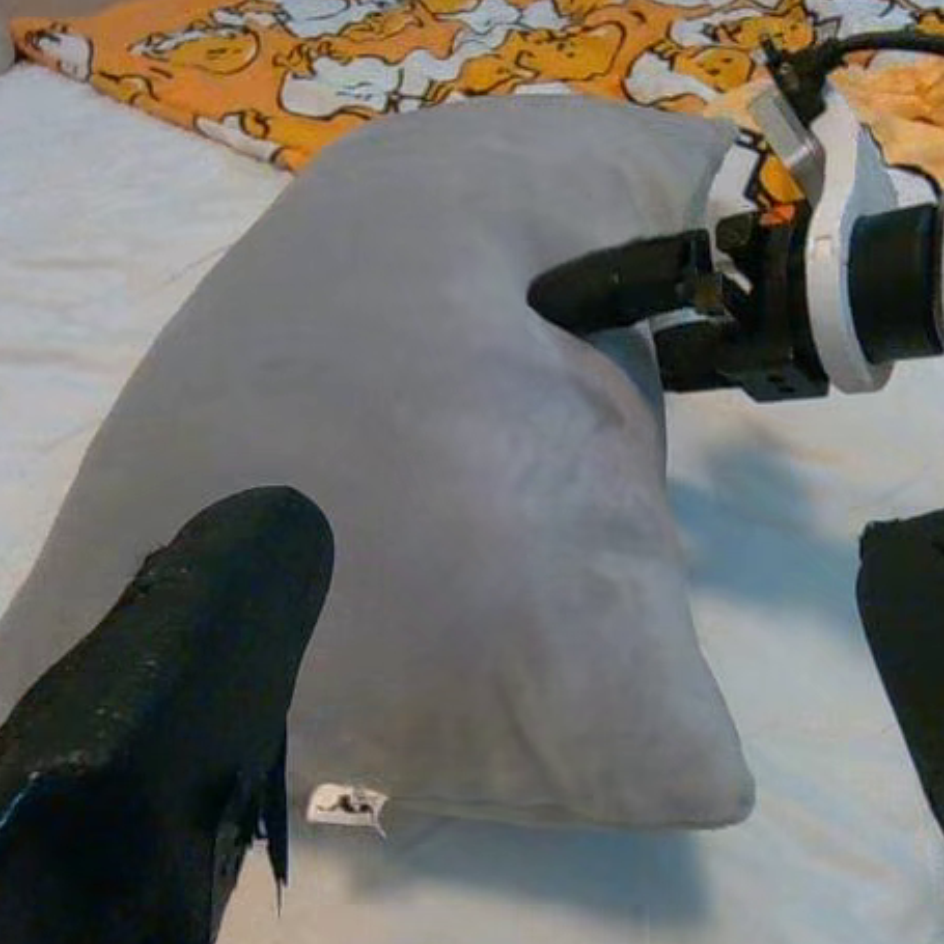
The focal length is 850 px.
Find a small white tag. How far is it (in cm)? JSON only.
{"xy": [343, 803], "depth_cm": 25.9}
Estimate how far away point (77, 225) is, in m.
0.656
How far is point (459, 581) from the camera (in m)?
0.229
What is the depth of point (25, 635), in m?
0.271
